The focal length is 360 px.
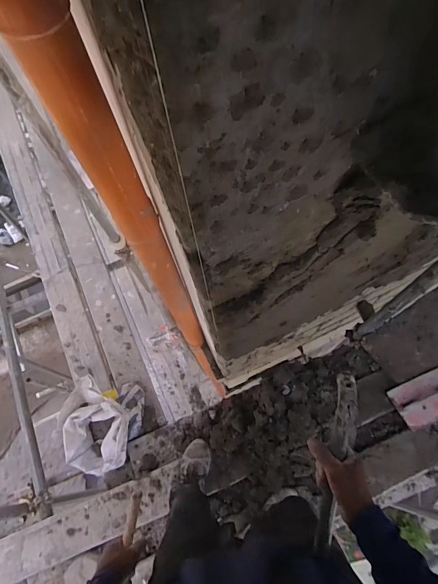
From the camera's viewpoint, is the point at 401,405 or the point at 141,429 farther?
the point at 141,429

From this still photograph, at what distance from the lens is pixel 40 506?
1364mm

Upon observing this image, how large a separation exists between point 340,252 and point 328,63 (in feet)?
1.669

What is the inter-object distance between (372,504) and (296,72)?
568 mm

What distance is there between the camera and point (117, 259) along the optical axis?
182.4cm

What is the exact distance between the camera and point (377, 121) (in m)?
0.469

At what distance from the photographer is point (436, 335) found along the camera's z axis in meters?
1.385

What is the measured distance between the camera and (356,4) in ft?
1.079

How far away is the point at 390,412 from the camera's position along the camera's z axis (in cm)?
130.3

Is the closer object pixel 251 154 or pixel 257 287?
pixel 251 154

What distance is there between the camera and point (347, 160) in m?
0.565

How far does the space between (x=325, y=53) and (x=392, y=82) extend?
4.83 inches

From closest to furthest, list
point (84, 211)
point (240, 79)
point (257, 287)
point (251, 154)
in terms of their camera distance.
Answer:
point (240, 79) < point (251, 154) < point (257, 287) < point (84, 211)

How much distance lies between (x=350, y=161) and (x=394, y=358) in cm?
106.6

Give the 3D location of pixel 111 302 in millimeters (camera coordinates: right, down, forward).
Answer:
(-497, 47, 1659)

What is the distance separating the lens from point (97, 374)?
1549mm

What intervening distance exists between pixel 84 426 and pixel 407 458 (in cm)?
119.3

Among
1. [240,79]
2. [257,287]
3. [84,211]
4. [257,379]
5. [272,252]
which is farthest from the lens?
[257,379]

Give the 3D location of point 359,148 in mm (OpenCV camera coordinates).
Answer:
(199, -203, 507)

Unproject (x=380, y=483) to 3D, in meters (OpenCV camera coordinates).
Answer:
(0.561, 0.666, 1.246)

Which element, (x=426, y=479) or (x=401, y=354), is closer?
(x=426, y=479)

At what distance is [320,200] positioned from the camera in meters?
0.662

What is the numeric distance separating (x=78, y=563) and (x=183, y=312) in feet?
3.200
